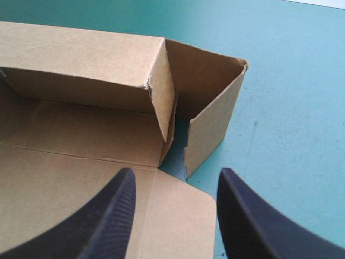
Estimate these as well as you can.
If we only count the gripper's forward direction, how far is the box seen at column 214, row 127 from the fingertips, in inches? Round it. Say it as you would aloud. nine inches
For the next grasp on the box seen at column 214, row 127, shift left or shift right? right
